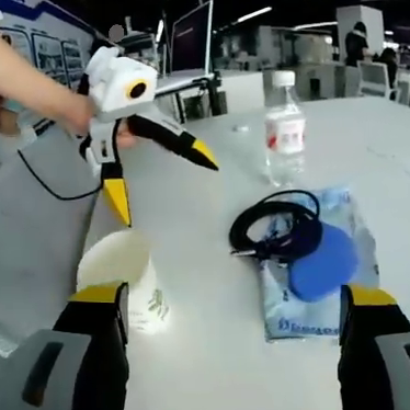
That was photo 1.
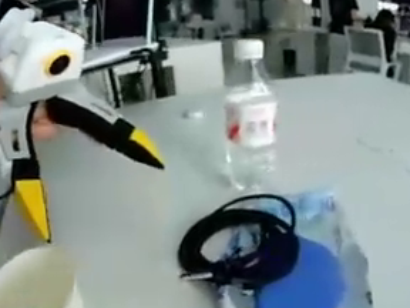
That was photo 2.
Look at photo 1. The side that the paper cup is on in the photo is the left.
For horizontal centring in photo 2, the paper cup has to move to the right.
